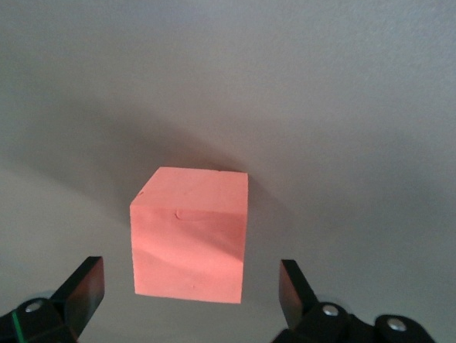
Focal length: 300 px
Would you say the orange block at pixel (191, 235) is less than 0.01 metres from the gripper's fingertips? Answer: no
